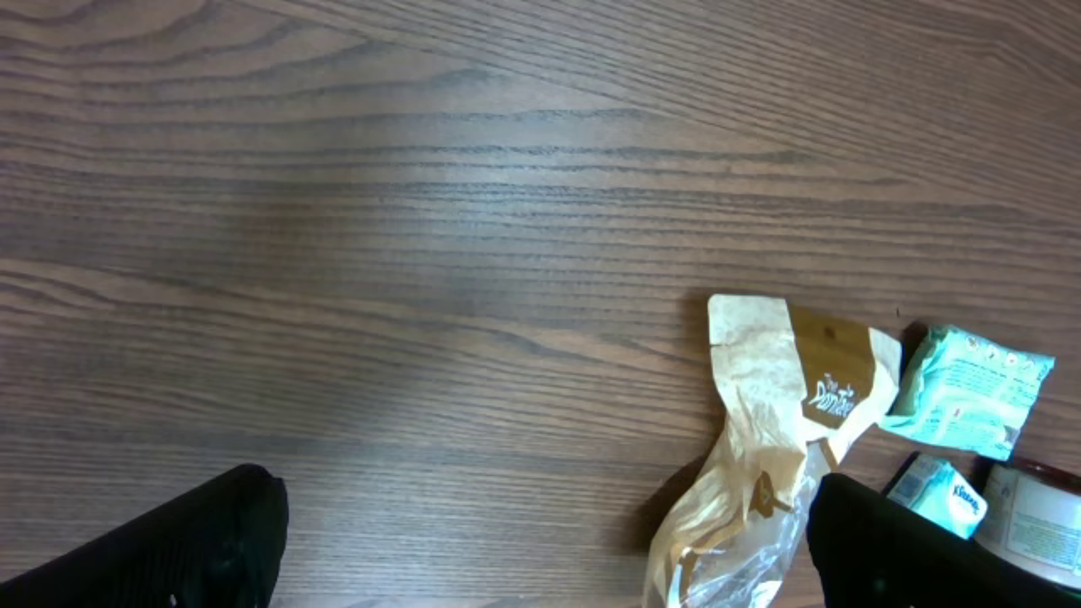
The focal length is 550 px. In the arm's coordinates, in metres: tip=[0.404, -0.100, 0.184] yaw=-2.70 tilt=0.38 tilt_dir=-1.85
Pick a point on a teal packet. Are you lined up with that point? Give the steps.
Teal packet: at (970, 385)
Spot straight below the gripper: (443, 308)
Error right in the picture ≈ 0.321 m
Error up in the picture ≈ -0.055 m
Picture right, in the arm's axes = (cos(yaw), sin(yaw)) = (cos(-2.70), sin(-2.70)) = (-0.904, -0.427)
Picture up, in the arm's axes = (-sin(yaw), cos(yaw)) = (0.427, -0.904)
Move = error right · picture right + error up · picture up = 0.321 · (-0.904, -0.427) + (-0.055) · (0.427, -0.904) = (-0.314, -0.087) m
Goal = tip + move = (0.404, -0.100) + (-0.314, -0.087) = (0.090, -0.187) m
Length of the move = √((-0.314)² + (-0.087)²) = 0.326 m
Lined up (within 0.02 m)? 0.326 ≥ 0.02, so no
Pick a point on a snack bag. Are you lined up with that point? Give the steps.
Snack bag: at (804, 365)
Spot straight below the gripper: (443, 308)
Error right in the picture ≈ 0.179 m
Error up in the picture ≈ -0.027 m
Picture right, in the arm's axes = (cos(yaw), sin(yaw)) = (cos(-2.70), sin(-2.70)) = (-0.904, -0.427)
Picture up, in the arm's axes = (-sin(yaw), cos(yaw)) = (0.427, -0.904)
Move = error right · picture right + error up · picture up = 0.179 · (-0.904, -0.427) + (-0.027) · (0.427, -0.904) = (-0.173, -0.052) m
Goal = tip + move = (0.404, -0.100) + (-0.173, -0.052) = (0.231, -0.152) m
Length of the move = √((-0.173)² + (-0.052)²) = 0.181 m
Lined up (within 0.02 m)? 0.181 ≥ 0.02, so no
